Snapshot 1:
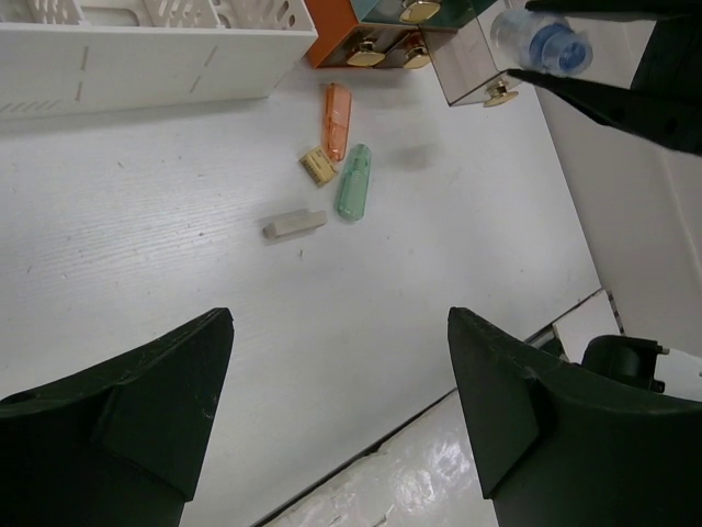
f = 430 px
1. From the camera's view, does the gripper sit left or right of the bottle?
left
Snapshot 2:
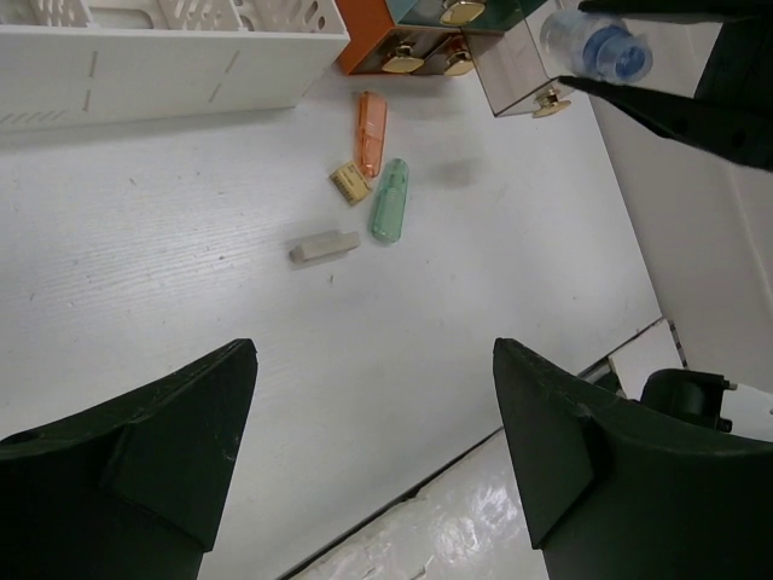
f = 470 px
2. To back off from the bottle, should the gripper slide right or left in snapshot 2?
left
